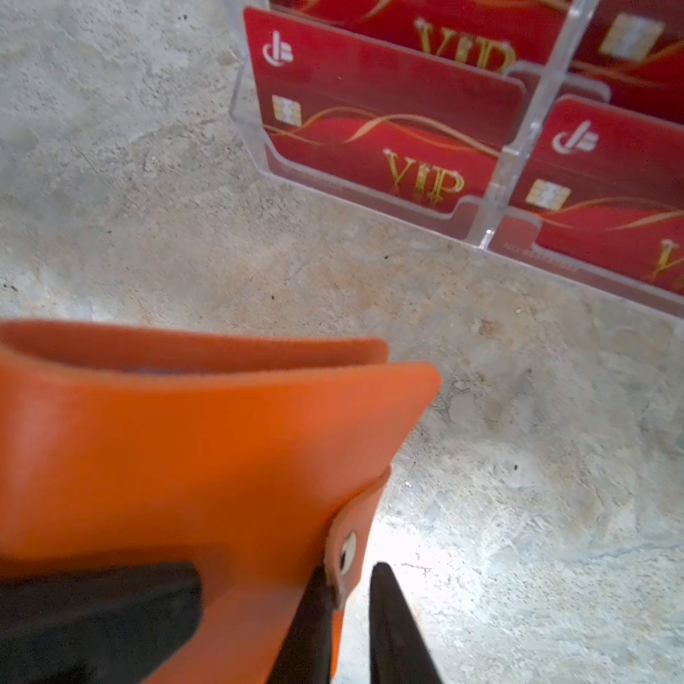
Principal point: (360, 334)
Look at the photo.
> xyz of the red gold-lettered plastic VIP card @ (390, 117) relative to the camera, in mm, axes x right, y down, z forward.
(14, -75, 123)
